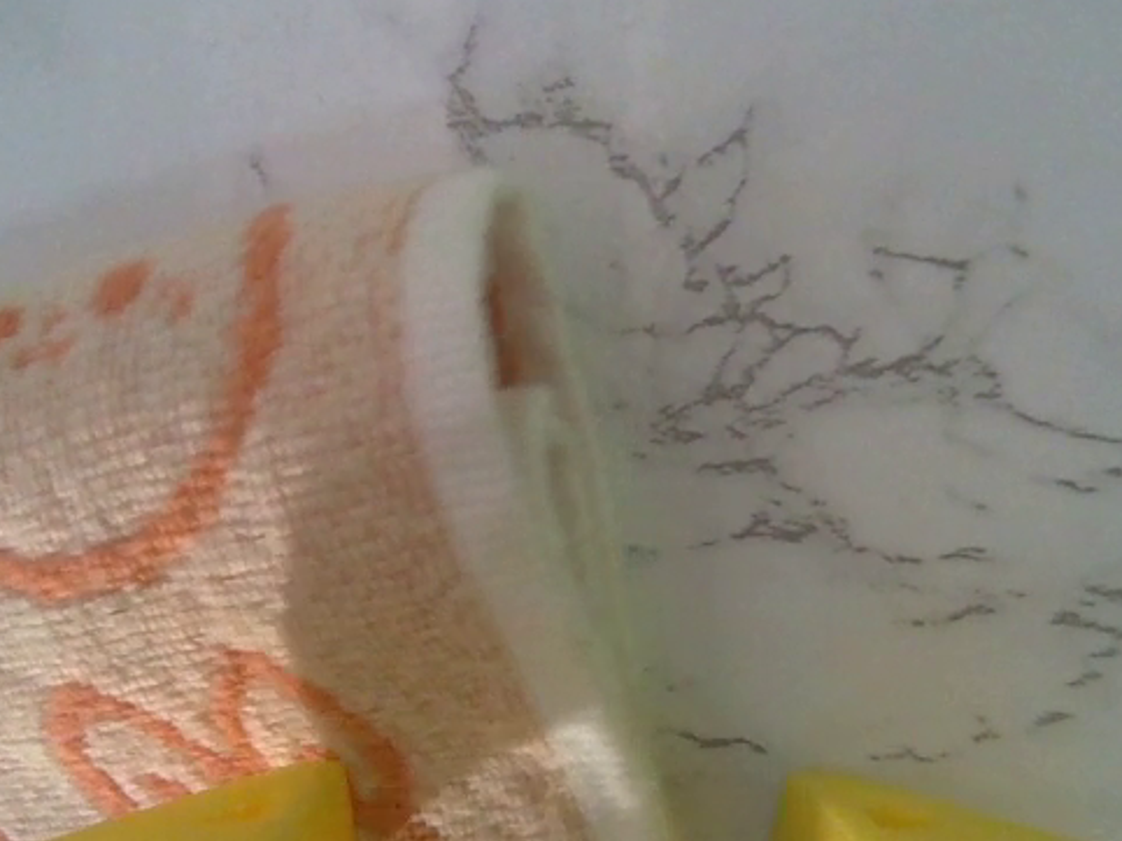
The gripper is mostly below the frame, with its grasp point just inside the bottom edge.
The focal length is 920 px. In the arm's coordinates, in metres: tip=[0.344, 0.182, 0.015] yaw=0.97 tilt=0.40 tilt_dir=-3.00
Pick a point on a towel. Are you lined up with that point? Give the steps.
Towel: pixel (233, 502)
Spot straight below the gripper: (568, 811)
Offset right in the picture ~ -0.025 m
Offset up in the picture ~ 0.034 m
Picture right, in the arm's axes = (cos(yaw), sin(yaw)) = (cos(0.97), sin(0.97)) = (0.565, 0.825)
Picture up, in the arm's axes = (-sin(yaw), cos(yaw)) = (-0.825, 0.565)
Move = offset right * picture right + offset up * picture up = -0.025 * (0.565, 0.825) + 0.034 * (-0.825, 0.565) = (-0.042, -0.001) m
Target = tip + move = (0.344, 0.182) + (-0.042, -0.001) = (0.302, 0.181) m
Distance to move = sqrt((-0.042)**2 + (-0.001)**2) = 0.042 m
Lined up (within 0.02 m)? 0.042 >= 0.02, so no
